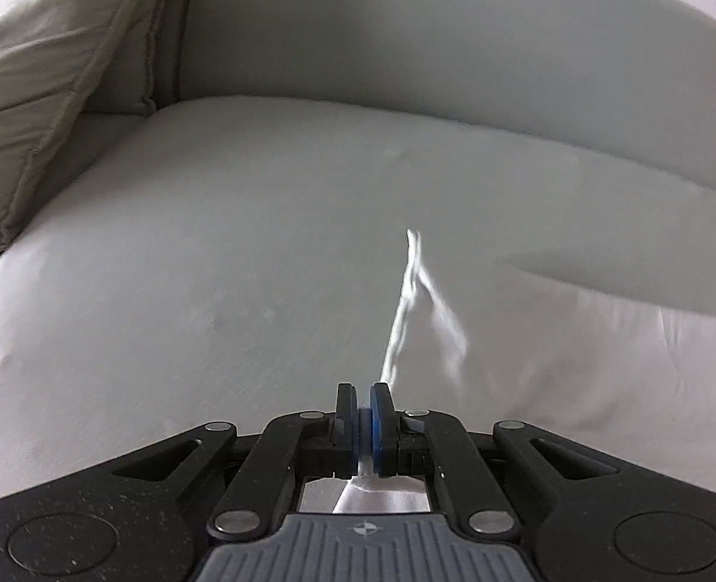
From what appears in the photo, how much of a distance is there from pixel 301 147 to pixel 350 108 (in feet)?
0.394

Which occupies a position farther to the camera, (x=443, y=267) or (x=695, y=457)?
(x=443, y=267)

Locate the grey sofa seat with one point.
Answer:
(248, 242)

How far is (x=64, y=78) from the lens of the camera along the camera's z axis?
37.0cm

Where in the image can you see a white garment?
(585, 359)

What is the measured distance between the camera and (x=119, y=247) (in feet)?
1.069

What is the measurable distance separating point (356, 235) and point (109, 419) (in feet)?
0.745

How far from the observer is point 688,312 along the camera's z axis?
306mm

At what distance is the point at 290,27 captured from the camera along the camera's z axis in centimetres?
50.8

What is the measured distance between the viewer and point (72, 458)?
0.199 metres

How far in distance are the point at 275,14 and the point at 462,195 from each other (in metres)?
0.375

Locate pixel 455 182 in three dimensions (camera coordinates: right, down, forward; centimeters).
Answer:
(9.5, -10.6, 41.1)

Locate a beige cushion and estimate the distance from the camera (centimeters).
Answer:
(14, 95), 33.8 centimeters

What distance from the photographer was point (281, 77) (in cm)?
54.0

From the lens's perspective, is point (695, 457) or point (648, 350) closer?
point (695, 457)

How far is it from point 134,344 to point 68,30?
39.6 cm

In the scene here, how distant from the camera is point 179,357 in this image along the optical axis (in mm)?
257

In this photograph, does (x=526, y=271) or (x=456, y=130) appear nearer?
(x=526, y=271)

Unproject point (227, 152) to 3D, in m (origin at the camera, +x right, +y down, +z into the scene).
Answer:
(-0.140, -0.147, 0.436)

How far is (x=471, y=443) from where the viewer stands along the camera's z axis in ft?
0.284
